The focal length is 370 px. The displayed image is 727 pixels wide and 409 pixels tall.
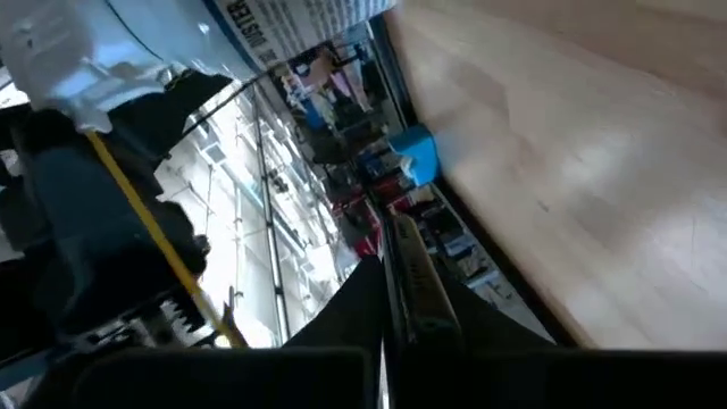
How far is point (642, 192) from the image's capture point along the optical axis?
21.1 centimetres

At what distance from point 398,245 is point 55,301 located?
15.3 cm

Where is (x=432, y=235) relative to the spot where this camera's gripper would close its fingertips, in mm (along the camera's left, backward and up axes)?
(-644, -3542, -258)

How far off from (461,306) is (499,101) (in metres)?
0.296

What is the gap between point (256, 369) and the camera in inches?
1.40

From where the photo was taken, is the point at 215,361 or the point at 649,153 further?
the point at 649,153

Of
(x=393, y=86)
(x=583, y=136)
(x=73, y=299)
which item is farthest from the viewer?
(x=393, y=86)

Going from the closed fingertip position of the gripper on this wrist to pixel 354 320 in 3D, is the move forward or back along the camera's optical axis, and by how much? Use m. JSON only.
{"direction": "back", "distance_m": 0.044}

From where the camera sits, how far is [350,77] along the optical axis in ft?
6.773

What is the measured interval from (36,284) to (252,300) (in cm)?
364.1

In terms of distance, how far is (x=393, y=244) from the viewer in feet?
0.317

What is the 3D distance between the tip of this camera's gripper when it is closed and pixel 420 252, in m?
0.022

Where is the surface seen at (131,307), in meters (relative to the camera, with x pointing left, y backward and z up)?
(0.095, -0.148, -0.040)

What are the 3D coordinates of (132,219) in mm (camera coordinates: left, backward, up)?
(91, -142, -5)

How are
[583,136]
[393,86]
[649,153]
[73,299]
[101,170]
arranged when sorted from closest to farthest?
[101,170], [73,299], [649,153], [583,136], [393,86]

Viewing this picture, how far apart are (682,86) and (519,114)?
15.0cm

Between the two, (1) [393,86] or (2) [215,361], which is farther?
(1) [393,86]

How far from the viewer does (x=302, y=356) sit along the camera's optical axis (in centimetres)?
3.5

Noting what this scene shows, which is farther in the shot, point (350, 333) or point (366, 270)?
point (366, 270)

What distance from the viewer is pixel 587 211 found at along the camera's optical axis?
0.914ft

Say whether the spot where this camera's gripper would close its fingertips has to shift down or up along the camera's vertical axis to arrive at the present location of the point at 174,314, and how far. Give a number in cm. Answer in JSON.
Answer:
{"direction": "down", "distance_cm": 2.8}

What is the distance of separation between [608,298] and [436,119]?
1.112 feet

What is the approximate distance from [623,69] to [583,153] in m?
0.076

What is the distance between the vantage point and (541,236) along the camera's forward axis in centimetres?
39.3

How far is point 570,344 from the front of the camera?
450 mm

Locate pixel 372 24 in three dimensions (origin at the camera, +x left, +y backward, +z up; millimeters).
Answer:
(-9, -558, 278)

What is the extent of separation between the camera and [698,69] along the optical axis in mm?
147
